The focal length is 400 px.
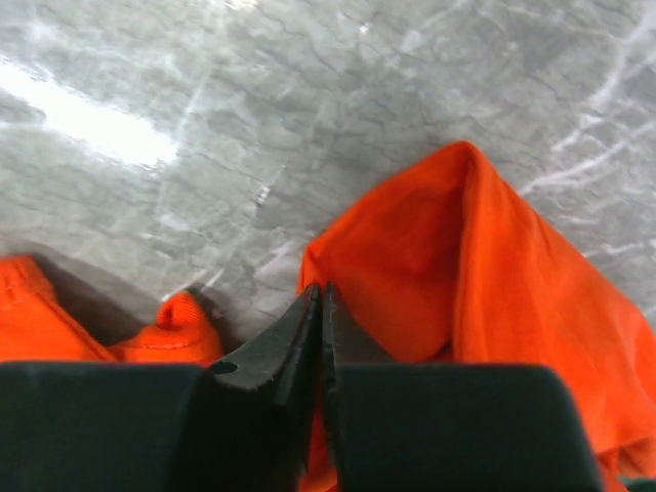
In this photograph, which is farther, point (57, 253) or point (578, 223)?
point (578, 223)

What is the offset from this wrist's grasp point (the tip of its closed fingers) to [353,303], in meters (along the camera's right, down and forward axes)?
(0.012, 0.005, 0.006)

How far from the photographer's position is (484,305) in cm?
14.1

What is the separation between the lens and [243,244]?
158 millimetres

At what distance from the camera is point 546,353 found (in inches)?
5.62

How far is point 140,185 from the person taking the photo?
0.142m

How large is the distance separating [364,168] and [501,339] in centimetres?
7.9

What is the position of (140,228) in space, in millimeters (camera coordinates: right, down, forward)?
(-73, -6, 149)

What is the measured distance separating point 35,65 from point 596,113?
19.6 cm

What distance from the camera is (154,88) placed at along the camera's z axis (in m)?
0.130

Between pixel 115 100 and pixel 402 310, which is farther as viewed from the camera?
pixel 402 310

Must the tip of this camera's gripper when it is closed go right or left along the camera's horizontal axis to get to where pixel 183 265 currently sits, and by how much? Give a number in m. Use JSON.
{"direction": "left", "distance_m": 0.055}

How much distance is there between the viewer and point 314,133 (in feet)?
0.470

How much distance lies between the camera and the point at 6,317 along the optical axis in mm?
137

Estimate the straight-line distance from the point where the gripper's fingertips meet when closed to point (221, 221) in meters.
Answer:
0.047

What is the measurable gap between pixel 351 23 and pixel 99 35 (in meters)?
0.078

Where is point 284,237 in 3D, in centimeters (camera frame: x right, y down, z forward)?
(-2.1, -0.3, 15.9)

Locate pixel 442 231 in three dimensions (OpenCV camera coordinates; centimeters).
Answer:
(4.1, -0.5, 15.7)

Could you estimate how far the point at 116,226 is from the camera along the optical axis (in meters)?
0.147

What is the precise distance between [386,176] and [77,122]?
0.353 ft

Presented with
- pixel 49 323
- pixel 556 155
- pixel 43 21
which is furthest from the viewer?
pixel 556 155

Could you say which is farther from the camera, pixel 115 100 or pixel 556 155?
pixel 556 155

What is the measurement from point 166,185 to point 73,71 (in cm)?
4.4

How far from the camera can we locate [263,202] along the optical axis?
0.151 metres

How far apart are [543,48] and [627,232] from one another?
0.317 ft

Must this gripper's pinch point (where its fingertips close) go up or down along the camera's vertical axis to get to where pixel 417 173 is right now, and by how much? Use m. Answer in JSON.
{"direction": "up", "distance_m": 0.045}

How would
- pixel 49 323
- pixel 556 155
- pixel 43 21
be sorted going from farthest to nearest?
pixel 556 155
pixel 49 323
pixel 43 21
